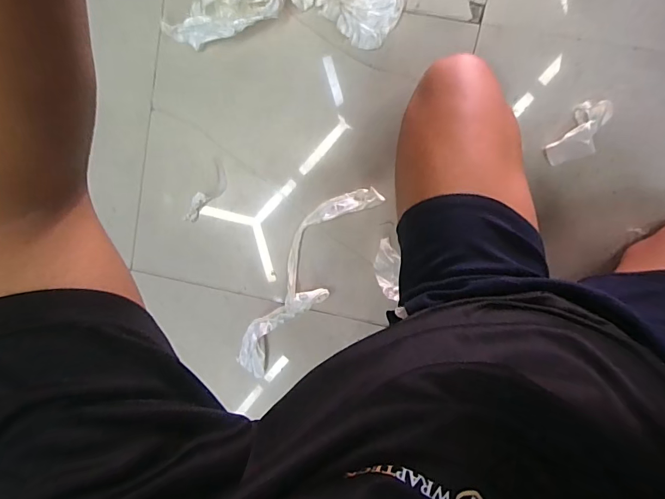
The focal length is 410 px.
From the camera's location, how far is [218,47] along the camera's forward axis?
79.3cm

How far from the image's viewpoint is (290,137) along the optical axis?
818mm

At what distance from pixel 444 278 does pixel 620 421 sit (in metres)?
0.238

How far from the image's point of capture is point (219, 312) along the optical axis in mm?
871

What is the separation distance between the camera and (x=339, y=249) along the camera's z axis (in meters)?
0.824

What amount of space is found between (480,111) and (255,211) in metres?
0.468

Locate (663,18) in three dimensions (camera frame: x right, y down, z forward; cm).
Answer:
(56.6, -39.5, 70.4)

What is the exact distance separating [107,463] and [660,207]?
36.85 inches

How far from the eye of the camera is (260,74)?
79.5cm

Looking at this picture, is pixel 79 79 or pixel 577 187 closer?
pixel 79 79

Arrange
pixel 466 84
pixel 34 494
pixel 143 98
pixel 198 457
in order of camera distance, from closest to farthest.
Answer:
pixel 34 494, pixel 198 457, pixel 466 84, pixel 143 98

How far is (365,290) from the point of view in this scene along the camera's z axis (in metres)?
0.845

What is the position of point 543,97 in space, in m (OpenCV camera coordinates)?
(0.392, -0.283, 0.760)

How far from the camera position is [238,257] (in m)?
0.854

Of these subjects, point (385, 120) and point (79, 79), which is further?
point (385, 120)

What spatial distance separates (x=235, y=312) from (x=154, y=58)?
544 millimetres

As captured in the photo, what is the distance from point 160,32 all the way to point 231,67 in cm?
16.0

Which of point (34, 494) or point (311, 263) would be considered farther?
point (311, 263)

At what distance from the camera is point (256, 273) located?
0.854 meters

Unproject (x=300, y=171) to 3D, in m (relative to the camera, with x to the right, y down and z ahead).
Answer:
(-0.066, -0.158, 0.826)

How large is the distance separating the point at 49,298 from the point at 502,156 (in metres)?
0.533

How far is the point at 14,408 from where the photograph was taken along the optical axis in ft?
0.531

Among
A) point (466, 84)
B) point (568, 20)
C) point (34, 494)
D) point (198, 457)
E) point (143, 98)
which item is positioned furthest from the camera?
point (143, 98)
